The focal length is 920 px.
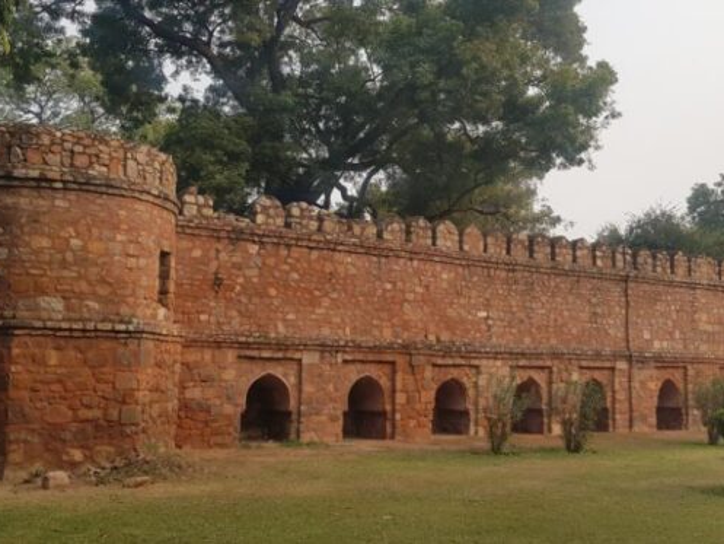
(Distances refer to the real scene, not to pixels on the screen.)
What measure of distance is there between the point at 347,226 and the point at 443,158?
8.72m

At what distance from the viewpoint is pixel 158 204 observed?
1237cm

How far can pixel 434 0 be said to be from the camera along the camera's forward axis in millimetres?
24222

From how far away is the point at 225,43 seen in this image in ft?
82.0

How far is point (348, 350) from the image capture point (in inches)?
613

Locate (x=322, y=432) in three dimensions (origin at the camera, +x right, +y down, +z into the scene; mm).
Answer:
(-641, 2624, 15158)

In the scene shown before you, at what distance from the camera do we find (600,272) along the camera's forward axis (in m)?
19.4

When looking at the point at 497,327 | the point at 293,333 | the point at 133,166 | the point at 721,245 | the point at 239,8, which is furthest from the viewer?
the point at 721,245

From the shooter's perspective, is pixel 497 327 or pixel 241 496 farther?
pixel 497 327

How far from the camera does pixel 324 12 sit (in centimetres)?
2527

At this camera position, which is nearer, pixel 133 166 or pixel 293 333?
pixel 133 166

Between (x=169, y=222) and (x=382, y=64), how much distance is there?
10162 millimetres

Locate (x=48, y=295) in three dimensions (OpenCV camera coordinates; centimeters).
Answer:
(-370, 27, 1107)

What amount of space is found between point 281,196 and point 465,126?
16.7 ft

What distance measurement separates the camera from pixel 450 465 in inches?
504

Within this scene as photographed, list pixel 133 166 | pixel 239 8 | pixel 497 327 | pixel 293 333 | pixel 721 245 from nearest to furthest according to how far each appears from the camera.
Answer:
pixel 133 166, pixel 293 333, pixel 497 327, pixel 239 8, pixel 721 245

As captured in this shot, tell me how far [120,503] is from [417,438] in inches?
311

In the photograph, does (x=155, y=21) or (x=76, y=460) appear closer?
(x=76, y=460)

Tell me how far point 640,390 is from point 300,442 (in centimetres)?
860

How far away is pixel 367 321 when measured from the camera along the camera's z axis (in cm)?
1594

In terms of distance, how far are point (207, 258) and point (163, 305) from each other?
4.84 ft

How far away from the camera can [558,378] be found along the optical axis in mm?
18537

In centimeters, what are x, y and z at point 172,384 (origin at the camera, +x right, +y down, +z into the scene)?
(-256, 152, 1263)
